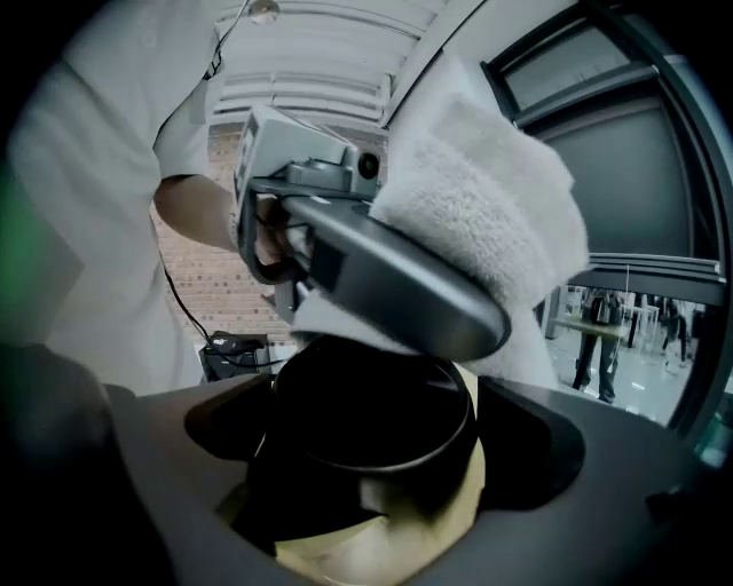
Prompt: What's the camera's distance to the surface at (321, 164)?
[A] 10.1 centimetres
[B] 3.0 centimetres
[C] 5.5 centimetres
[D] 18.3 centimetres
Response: [A]

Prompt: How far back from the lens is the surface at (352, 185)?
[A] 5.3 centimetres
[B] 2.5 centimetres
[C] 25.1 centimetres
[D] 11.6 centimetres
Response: [D]

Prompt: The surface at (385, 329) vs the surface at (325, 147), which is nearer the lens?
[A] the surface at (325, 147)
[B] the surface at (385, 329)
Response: [B]

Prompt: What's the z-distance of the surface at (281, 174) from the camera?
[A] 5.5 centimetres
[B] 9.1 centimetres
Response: [B]

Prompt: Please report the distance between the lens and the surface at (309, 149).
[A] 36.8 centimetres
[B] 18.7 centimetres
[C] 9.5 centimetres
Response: [C]

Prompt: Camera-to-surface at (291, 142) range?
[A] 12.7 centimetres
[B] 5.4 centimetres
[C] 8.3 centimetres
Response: [C]

